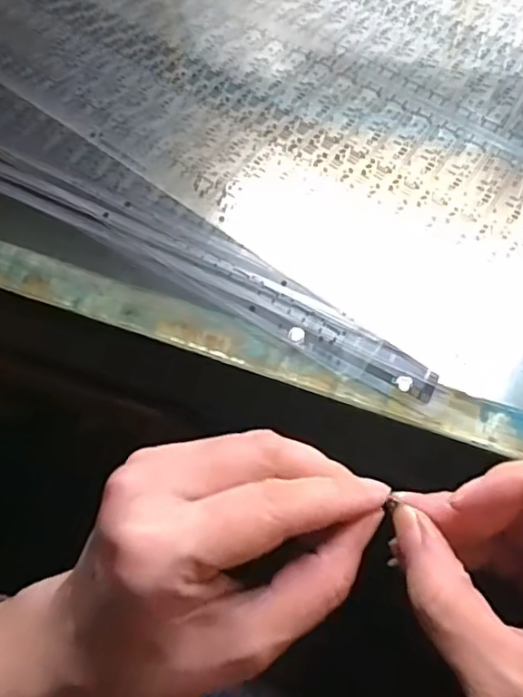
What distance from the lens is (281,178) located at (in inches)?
12.21

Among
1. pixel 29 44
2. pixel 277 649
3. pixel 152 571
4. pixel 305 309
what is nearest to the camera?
pixel 152 571

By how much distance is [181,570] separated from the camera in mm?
177

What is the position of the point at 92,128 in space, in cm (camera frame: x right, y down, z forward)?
(-10.0, -13.5, 33.0)

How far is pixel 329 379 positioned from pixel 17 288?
16.8 centimetres

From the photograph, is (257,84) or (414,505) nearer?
(414,505)

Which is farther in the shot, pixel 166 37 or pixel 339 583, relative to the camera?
pixel 166 37

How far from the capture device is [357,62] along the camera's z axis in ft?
1.101

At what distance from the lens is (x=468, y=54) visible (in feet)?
1.084

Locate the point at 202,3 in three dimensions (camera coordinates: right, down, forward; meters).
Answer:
(-0.042, -0.244, 0.364)

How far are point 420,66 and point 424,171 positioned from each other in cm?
8.5

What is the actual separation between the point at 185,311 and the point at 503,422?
0.164 m

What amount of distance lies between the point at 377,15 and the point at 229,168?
0.534 feet

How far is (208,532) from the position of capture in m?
0.180

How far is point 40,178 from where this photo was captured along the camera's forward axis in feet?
1.051

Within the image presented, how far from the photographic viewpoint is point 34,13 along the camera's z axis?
36.6 centimetres

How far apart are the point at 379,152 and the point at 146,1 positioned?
8.06 inches

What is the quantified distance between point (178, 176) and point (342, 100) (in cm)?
11.2

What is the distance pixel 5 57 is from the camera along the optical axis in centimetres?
35.2

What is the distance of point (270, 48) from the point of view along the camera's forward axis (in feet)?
1.126

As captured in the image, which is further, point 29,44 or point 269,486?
point 29,44

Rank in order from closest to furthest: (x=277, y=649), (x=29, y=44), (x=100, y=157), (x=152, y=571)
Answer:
(x=152, y=571), (x=277, y=649), (x=100, y=157), (x=29, y=44)

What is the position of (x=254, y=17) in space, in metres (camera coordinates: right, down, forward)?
(-0.005, -0.230, 0.356)
